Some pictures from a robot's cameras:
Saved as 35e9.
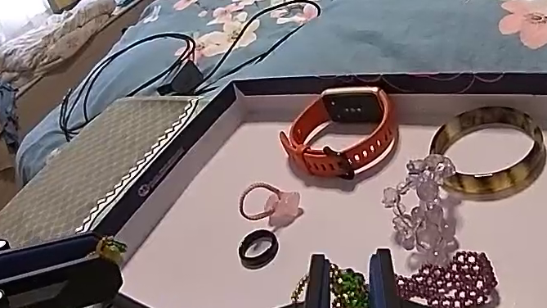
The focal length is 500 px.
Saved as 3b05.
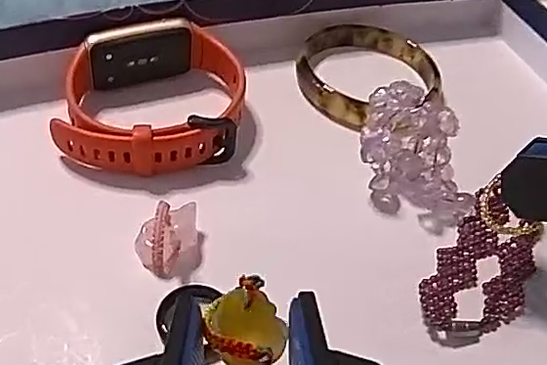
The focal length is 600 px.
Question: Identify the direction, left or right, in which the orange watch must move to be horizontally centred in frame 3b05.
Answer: right

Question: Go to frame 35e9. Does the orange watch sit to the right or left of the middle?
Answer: right

